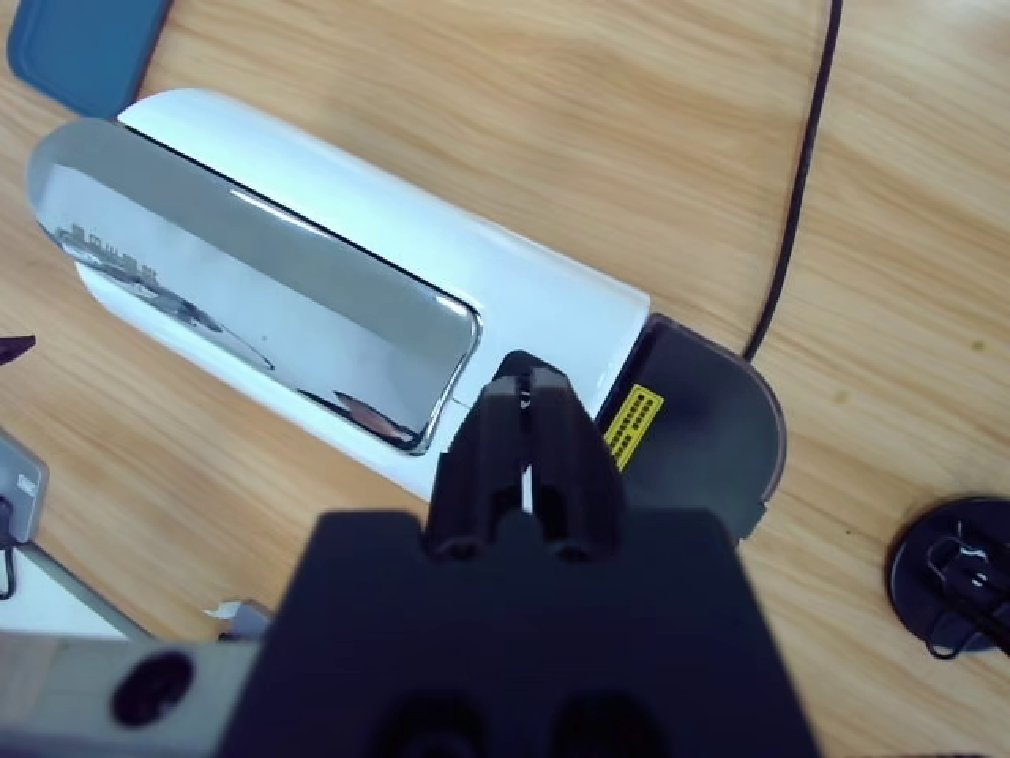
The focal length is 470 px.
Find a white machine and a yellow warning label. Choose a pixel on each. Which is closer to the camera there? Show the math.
White machine: at (352, 300), depth: about 14.1 cm
Yellow warning label: at (643, 403), depth: about 18.1 cm
Depths: 14.1 < 18.1
Answer: white machine
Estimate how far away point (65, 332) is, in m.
0.450
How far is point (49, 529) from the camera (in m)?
0.488
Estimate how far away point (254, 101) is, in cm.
38.4
